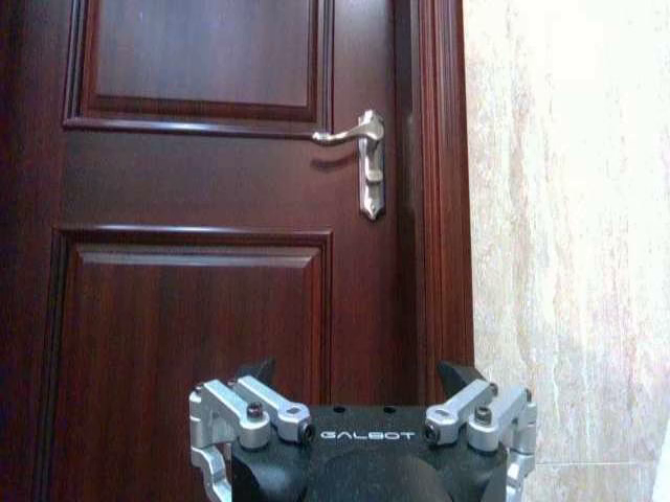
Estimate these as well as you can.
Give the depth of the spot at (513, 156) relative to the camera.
Roughly 52.4 cm from the viewpoint.
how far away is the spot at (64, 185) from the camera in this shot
The spot at (64, 185) sits about 54.8 cm away.
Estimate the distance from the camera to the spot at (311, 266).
I'd say 57.7 cm.
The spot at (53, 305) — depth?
That's 52.9 cm.
